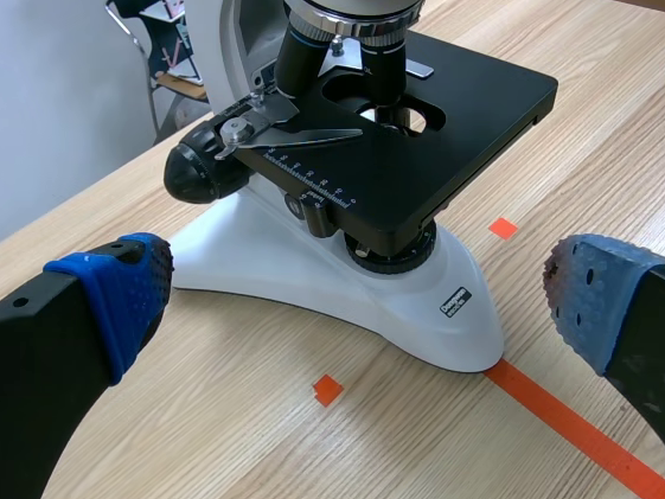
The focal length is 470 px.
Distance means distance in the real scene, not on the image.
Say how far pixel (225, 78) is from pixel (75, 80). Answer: ~1285 mm
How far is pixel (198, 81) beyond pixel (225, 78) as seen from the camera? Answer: ~909 mm
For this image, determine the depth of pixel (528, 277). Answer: ~388 mm
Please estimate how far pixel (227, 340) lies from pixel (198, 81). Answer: ~995 mm
